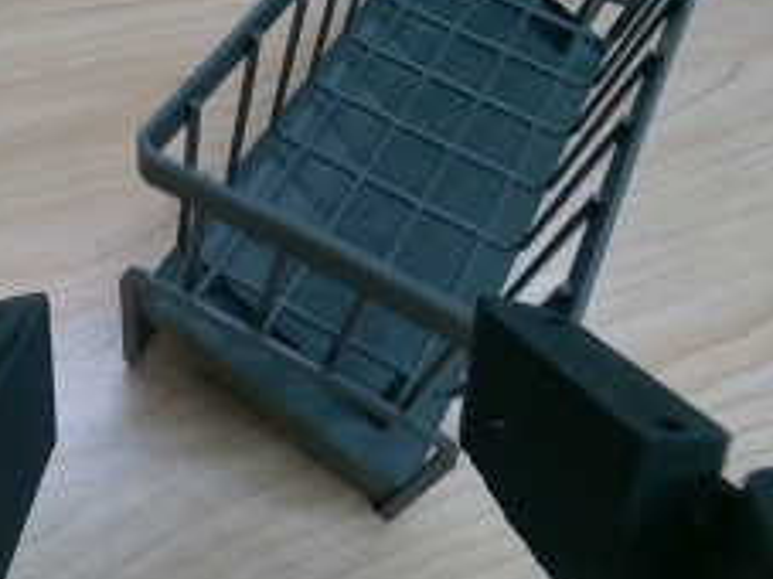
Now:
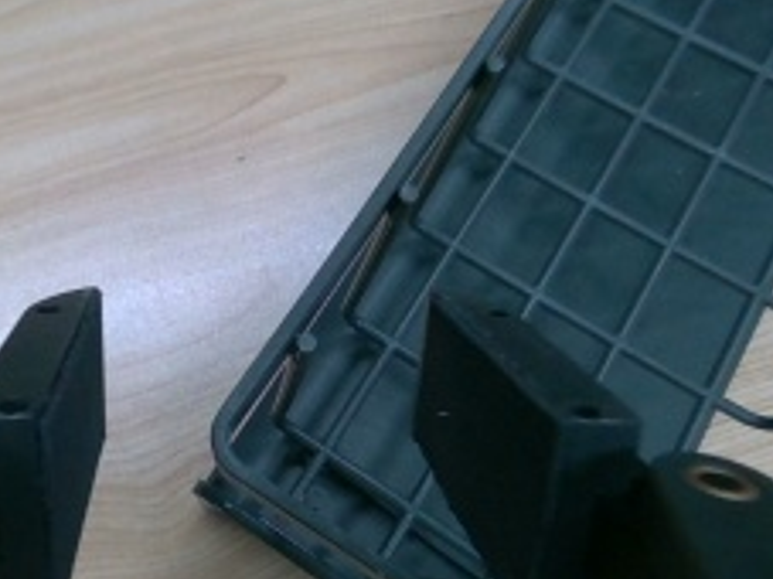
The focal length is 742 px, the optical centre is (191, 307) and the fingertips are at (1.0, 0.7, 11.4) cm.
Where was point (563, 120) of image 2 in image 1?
[376, 75]
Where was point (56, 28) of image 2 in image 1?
[4, 41]
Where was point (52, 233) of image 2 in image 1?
[1, 179]
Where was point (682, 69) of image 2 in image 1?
[453, 48]
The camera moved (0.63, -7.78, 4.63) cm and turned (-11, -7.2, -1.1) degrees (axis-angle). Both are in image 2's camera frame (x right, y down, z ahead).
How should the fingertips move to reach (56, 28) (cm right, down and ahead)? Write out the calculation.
Match in image 1: (4, 41)
Lens distortion: small
With the camera's turn undone = (4, 41) rotated by (11, 7.2, 1.1) degrees = (95, -128)
Shift in y = -128 - 28 = -156 px
Pixels from centre = -128 - 307 = -435 px
Depth = (focal length × move down - pixels from centre × move ahead) / shift = (742 × (-7.78) - (-435) × 4.63) / (-156) = (-5772.76 - (-2014.05)) / (-156) = -3758.71 / (-156) = 24.1 cm
Right of the camera = (x - centre x) × depth / focal length = (56 - 191) × 24.1 / 742 = -4.4 cm
Down from the camera = (y - centre y) × depth / focal length = (28 - 307) × 24.1 / 742 = -9.1 cm
From the fingertips = (right, down, depth) - fingertips = (-4.4, -9.1, 24.1) - (1.0, 0.7, 11.4) = (-5.4, -9.8, 12.7) cm
Between the fingers? no
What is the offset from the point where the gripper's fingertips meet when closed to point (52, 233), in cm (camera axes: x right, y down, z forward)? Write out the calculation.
Match in image 1: (1, 179)
Lens distortion: small
With the camera's turn undone = (1, 179) rotated by (11, 7.2, 1.1) degrees = (95, 27)
Shift in y = 27 - 233 = -206 px
Pixels from centre = 27 - 307 = -280 px
Depth = (focal length × move down - pixels from centre × move ahead) / shift = (742 × (-7.78) - (-280) × 4.63) / (-206) = (-5772.76 - (-1296.4)) / (-206) = -4476.36 / (-206) = 21.7 cm
Right of the camera = (x - centre x) × depth / focal length = (52 - 191) × 21.7 / 742 = -4.1 cm
Down from the camera = (y - centre y) × depth / focal length = (233 - 307) × 21.7 / 742 = -2.2 cm
From the fingertips = (right, down, depth) - fingertips = (-4.1, -2.2, 21.7) - (1.0, 0.7, 11.4) = (-5.1, -2.9, 10.3) cm
Between the fingers? no
